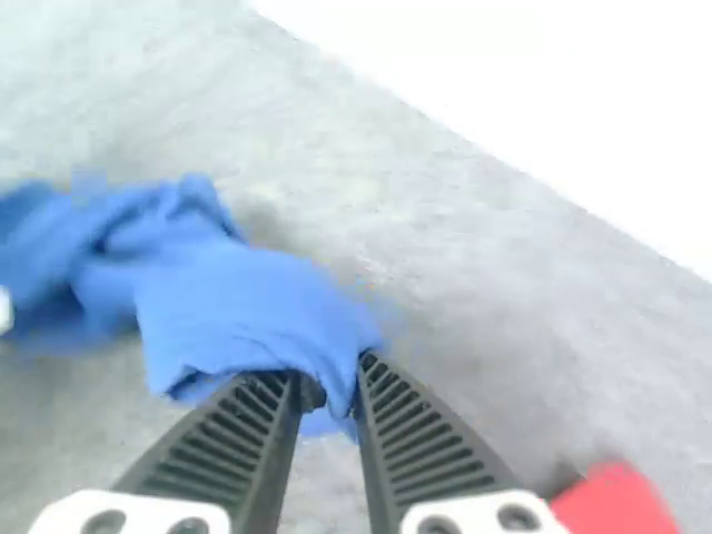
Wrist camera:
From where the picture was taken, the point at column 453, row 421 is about ten centimetres away.
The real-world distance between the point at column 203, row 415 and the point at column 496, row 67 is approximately thirty-nine centimetres.
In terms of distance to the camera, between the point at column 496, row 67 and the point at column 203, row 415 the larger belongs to the point at column 496, row 67.
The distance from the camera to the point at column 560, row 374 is forty-one centimetres.
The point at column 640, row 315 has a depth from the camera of forty-five centimetres.
